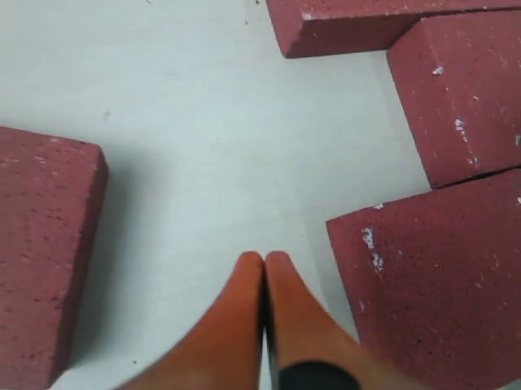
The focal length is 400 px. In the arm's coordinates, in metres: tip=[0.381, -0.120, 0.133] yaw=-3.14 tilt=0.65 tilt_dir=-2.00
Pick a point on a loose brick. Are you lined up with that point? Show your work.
Loose brick: at (41, 244)
Where the gripper would land if it went straight down: (192, 274)
Offset right in the picture ≈ -0.079 m
Offset up in the picture ≈ 0.015 m
Picture right, in the arm's axes = (cos(yaw), sin(yaw)) = (cos(-3.14), sin(-3.14)) = (-1.000, -0.002)
Picture up, in the arm's axes = (-sin(yaw), cos(yaw)) = (0.002, -1.000)
Move = offset right · picture right + offset up · picture up = -0.079 · (-1.000, -0.002) + 0.015 · (0.002, -1.000) = (0.079, -0.015) m
Goal = tip + move = (0.381, -0.120) + (0.079, -0.015) = (0.460, -0.135) m
Distance to move = √(0.079² + (-0.015)²) = 0.080 m
Lined up (within 0.02 m)? 0.080 ≥ 0.02, so no
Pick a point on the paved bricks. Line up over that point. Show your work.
Paved bricks: at (440, 284)
Where the gripper would land if it went straight down: (192, 274)
Offset right in the picture ≈ 0.140 m
Offset up in the picture ≈ -0.005 m
Picture right, in the arm's axes = (cos(yaw), sin(yaw)) = (cos(-3.14), sin(-3.14)) = (-1.000, -0.002)
Picture up, in the arm's axes = (-sin(yaw), cos(yaw)) = (0.002, -1.000)
Move = offset right · picture right + offset up · picture up = 0.140 · (-1.000, -0.002) + (-0.005) · (0.002, -1.000) = (-0.140, 0.005) m
Goal = tip + move = (0.381, -0.120) + (-0.140, 0.005) = (0.241, -0.115) m
Distance to move = √((-0.140)² + 0.005²) = 0.140 m
Lined up to begin with (within 0.02 m)? 0.140 ≥ 0.02, so no
